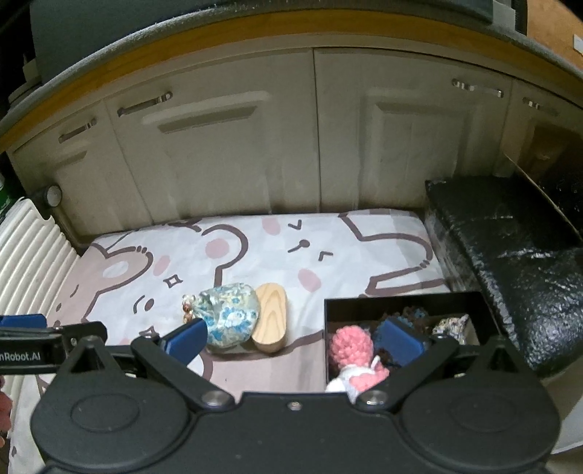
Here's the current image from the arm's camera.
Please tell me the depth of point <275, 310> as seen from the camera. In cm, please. Roughly 33.1 centimetres
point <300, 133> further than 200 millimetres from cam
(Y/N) Y
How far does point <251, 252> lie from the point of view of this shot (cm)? Roughly 44.0 centimetres
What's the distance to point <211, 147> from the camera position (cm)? Roughly 40.5 centimetres
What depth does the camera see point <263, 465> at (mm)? Roughly 38 millimetres
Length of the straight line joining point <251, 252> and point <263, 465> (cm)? Roughly 41.0 centimetres
